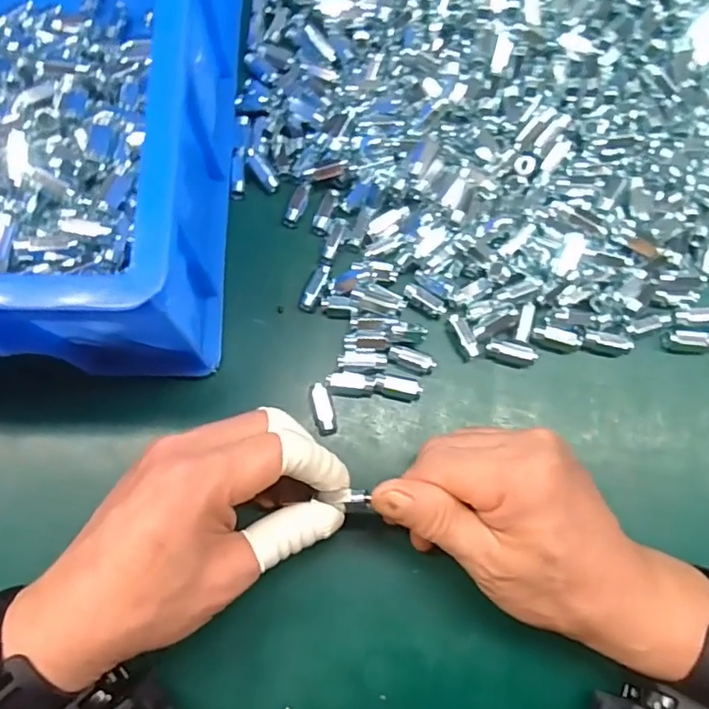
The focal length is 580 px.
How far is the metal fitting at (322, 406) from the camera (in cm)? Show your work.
Edges: (316, 382), (328, 435)
Physical size: about 3.1 cm
Apparent size = sqrt((328 - 316)^2 + (435 - 382)^2) = 54 px
Depth = focal length * physical size / apparent size = 580 * 3.1 / 54 = 33.3 cm
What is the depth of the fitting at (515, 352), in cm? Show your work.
Edges: (485, 348), (538, 358)
Physical size: about 3.2 cm
Apparent size = sqrt((538 - 485)^2 + (358 - 348)^2) = 54 px
Depth = focal length * physical size / apparent size = 580 * 3.2 / 54 = 34.4 cm
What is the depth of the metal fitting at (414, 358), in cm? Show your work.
Edges: (389, 349), (434, 369)
Physical size: about 2.9 cm
Apparent size = sqrt((434 - 389)^2 + (369 - 349)^2) = 49 px
Depth = focal length * physical size / apparent size = 580 * 2.9 / 49 = 34.3 cm
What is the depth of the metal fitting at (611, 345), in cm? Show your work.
Edges: (582, 340), (633, 348)
Physical size: about 3.0 cm
Apparent size = sqrt((633 - 582)^2 + (348 - 340)^2) = 52 px
Depth = focal length * physical size / apparent size = 580 * 3.0 / 52 = 33.5 cm
